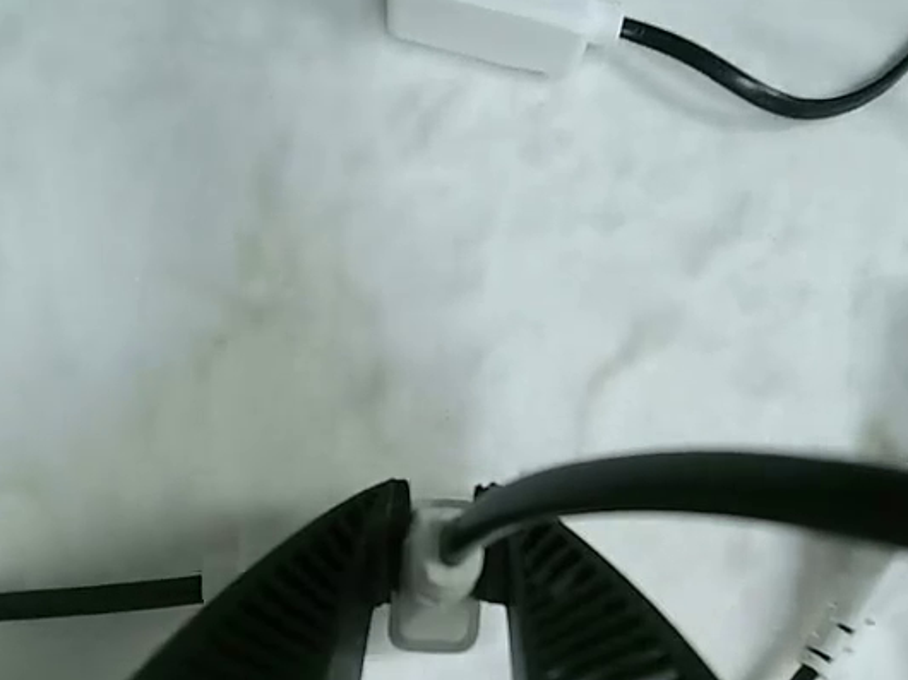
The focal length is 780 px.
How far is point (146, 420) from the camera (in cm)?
16.5
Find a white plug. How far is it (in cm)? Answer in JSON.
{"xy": [542, 35], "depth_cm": 18.3}
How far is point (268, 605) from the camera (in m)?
0.101
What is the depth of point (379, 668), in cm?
15.6
